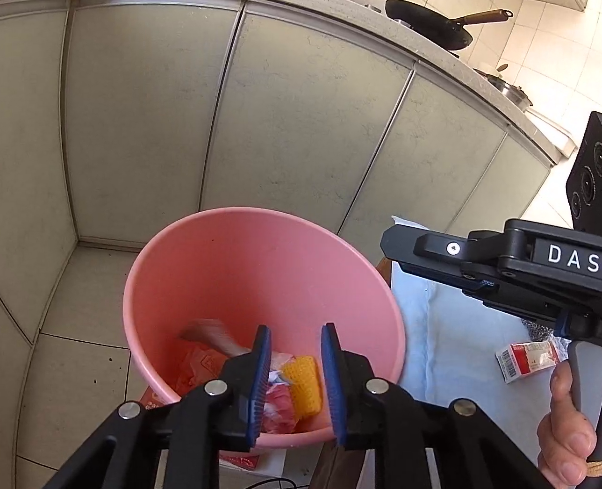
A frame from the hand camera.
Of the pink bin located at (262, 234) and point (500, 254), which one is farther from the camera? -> The pink bin located at (262, 234) is the farther one.
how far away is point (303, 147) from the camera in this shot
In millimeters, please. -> 652 mm.
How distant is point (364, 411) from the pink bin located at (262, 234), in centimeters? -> About 24.7 cm.
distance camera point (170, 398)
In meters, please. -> About 0.127 m from the camera.
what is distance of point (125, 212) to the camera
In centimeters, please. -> Estimated at 66.5 cm.
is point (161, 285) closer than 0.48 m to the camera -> yes
